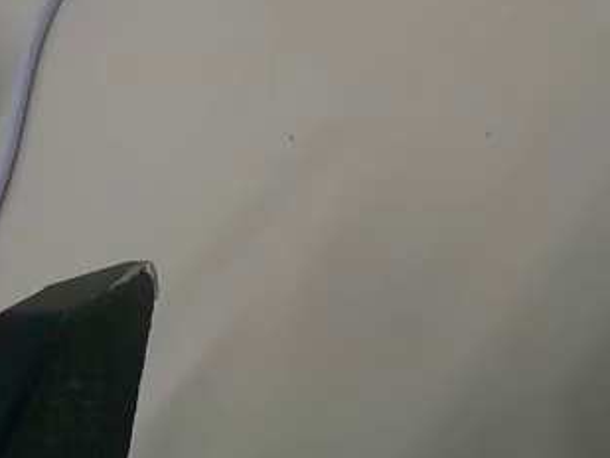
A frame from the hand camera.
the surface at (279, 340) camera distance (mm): 163
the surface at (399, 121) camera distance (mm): 181
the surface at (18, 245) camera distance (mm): 192
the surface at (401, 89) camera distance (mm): 185
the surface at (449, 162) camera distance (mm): 173
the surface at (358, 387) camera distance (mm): 154
